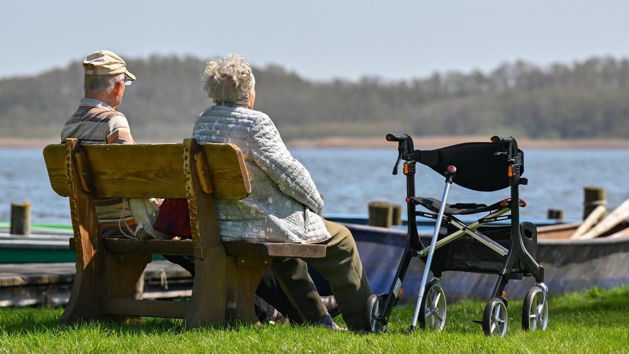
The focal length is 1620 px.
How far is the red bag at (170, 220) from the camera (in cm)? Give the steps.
Edges: (172, 198), (172, 236)
Real size ≈ 23.4 cm
Size in pixels = 236 - 198 = 38 px
Distance from the camera = focal length × real size / size in pixels = 1620 × 23.4 / 38 = 997.6 cm
